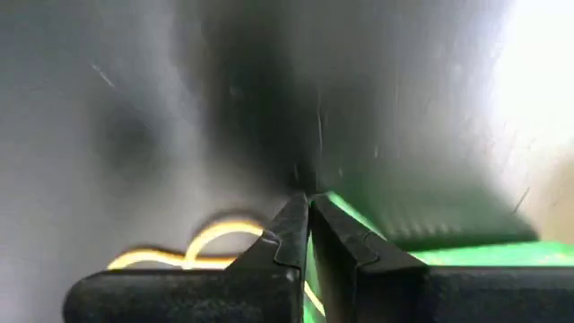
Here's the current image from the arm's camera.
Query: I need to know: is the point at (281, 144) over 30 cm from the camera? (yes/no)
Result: no
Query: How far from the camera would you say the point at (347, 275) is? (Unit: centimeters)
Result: I'd say 6.7 cm.
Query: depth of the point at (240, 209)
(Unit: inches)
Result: Depth: 4.6 in.
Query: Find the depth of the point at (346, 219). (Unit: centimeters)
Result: The depth is 8.3 cm.
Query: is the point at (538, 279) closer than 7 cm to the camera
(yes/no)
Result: yes
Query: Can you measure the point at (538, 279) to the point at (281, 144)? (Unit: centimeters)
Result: About 8.3 cm.
